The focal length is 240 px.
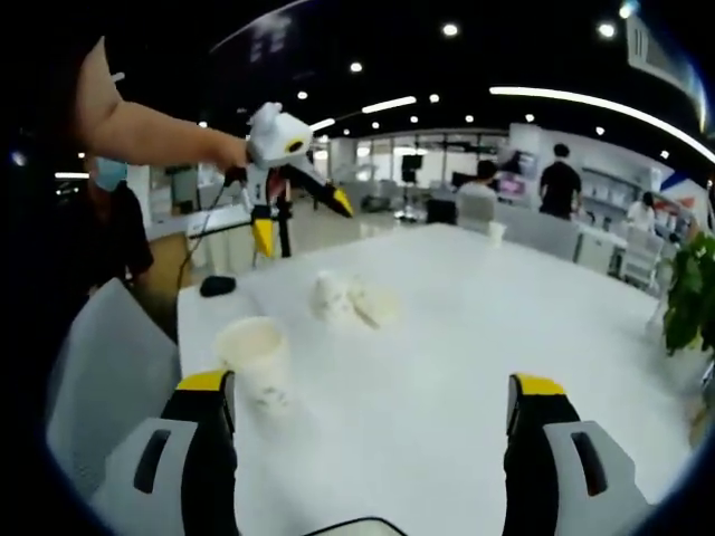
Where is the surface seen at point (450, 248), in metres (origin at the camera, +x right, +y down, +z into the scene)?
(0.345, -0.091, 0.908)

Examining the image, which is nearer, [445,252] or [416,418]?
[416,418]

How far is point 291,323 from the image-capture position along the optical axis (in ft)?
1.43

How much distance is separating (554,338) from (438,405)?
32.7 centimetres

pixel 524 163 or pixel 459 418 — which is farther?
pixel 524 163

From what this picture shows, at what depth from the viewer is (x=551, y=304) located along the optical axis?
49.9 cm

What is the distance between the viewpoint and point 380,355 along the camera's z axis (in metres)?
0.36

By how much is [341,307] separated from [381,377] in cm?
13.9

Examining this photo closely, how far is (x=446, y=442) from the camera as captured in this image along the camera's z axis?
0.708ft

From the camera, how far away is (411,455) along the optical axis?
0.21 m

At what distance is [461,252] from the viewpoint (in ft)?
2.81

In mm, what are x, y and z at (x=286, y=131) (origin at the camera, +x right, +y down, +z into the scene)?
(-105, -188, 265)

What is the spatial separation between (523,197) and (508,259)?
2714 mm

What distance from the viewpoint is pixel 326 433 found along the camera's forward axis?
0.23m

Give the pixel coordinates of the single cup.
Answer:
(255, 354)

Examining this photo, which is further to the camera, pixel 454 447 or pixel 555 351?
pixel 555 351

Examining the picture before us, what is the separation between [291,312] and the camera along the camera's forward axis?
0.47 m

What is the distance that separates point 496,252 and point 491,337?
60.9 centimetres
